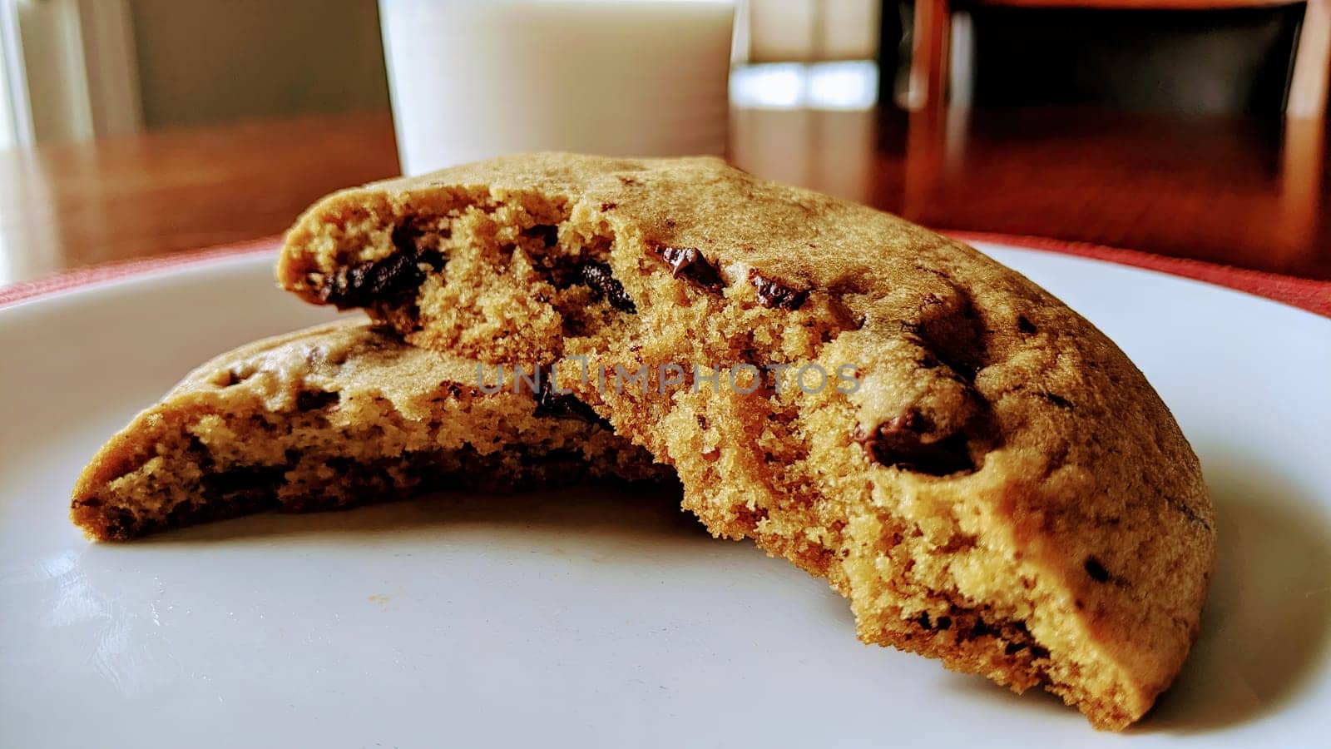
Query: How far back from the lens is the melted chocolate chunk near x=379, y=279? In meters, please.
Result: About 0.126 meters.
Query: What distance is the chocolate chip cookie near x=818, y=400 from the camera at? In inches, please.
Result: Approximately 4.0 inches.
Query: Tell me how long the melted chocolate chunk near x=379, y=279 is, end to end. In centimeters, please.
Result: 1.2 centimeters.
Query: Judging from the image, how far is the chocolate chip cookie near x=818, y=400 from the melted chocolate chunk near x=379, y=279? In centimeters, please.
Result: Best guess: 4.7 centimeters.
